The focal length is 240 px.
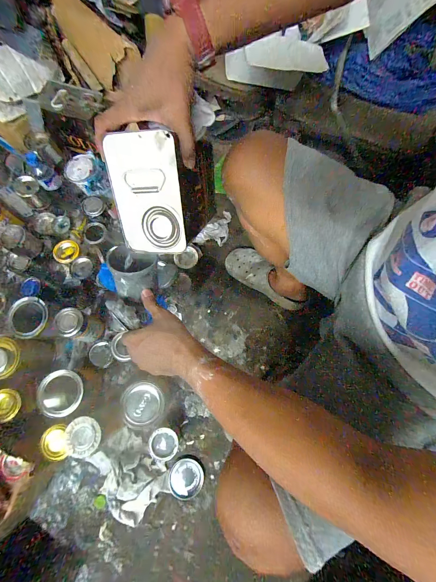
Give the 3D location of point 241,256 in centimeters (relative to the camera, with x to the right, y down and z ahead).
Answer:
(7.5, -11.1, 78.4)

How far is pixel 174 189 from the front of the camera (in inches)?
13.60

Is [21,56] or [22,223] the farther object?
[22,223]

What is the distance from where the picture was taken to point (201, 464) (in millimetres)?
660

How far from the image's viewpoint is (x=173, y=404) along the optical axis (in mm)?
707

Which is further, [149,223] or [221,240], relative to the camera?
[221,240]

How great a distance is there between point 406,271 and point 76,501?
88.9 cm

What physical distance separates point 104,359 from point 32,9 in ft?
3.034

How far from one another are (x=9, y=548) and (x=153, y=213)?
0.829 meters

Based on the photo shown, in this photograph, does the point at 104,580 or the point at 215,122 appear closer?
the point at 215,122

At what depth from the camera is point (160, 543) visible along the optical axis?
0.620 metres

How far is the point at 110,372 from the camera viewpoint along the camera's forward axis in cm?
70.2

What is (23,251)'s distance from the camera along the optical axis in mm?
698

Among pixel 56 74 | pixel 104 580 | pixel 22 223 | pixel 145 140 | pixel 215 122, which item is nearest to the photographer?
pixel 145 140

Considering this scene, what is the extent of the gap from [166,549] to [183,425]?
0.938ft

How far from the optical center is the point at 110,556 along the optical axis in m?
0.596

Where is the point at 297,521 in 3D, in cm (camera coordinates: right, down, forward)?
(7.6, 22.3, 23.4)

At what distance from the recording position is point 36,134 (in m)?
0.677

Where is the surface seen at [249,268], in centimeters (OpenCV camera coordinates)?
(9.9, -7.1, 75.6)

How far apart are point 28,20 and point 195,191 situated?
0.682 m

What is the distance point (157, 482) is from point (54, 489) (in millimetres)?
276

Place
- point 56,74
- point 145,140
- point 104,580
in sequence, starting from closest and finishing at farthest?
point 145,140 → point 104,580 → point 56,74

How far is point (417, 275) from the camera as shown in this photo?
27.1 centimetres
